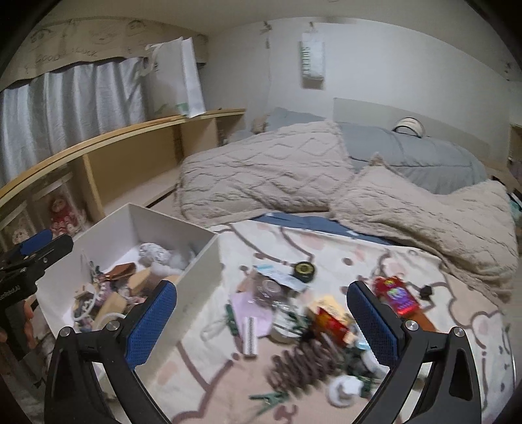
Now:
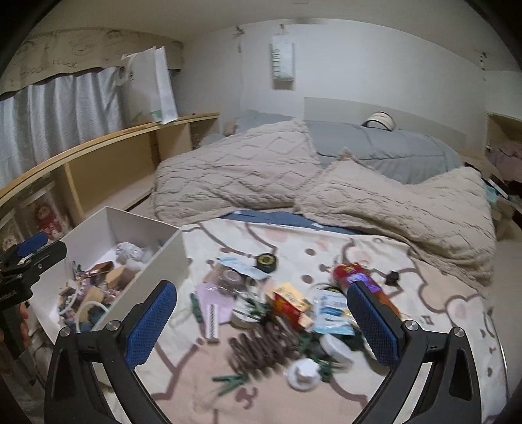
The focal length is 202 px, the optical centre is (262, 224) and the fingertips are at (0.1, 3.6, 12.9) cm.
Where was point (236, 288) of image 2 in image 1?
[276, 300]
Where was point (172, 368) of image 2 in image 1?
[204, 384]
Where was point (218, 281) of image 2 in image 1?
[256, 292]
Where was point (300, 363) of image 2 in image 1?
[342, 379]
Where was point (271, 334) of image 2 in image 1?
[314, 350]
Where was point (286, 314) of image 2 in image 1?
[330, 330]
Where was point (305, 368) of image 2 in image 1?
[348, 386]
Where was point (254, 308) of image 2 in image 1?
[296, 322]
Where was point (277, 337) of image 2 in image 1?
[320, 354]
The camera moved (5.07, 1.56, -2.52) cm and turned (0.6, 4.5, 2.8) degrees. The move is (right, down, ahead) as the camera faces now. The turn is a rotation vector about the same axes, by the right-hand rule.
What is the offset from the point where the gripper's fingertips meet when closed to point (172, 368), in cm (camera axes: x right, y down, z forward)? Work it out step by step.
Same point in image 1: (204, 384)
Lens distortion: too large to triangulate
Depth by eye ≈ 22.8 cm
Right of the camera ≈ -13.9 cm
Down from the camera ≈ 22.0 cm
Offset = (right, down, depth) − fingertips = (-13.9, 22.0, 22.8) − (0.1, 3.6, 12.9) = (-14.0, 18.4, 9.9) cm
Between the fingers? no
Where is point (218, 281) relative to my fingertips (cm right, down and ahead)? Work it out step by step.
Same point in image 1: (256, 292)
Lens distortion: too large to triangulate
Depth by eye ≈ 34.9 cm
Right of the camera ≈ -8.1 cm
Down from the camera ≈ 10.4 cm
Offset = (right, down, depth) − fingertips = (-8.1, 10.4, 34.9) − (0.1, 3.6, 12.9) = (-8.2, 6.8, 22.0) cm
Between the fingers? no
